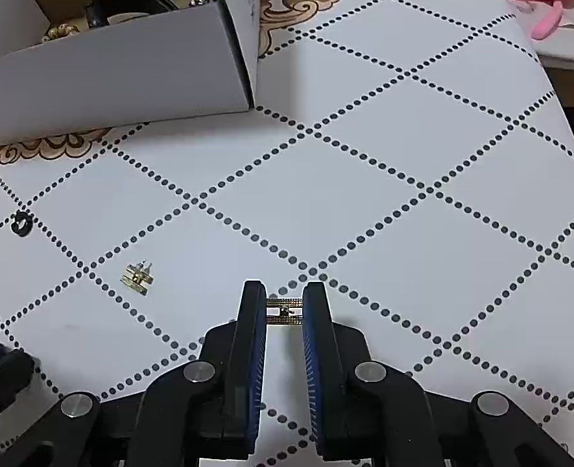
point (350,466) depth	13.5 centimetres
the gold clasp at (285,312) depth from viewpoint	12.7 centimetres
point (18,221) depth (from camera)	18.8 centimetres
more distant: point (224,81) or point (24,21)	point (24,21)
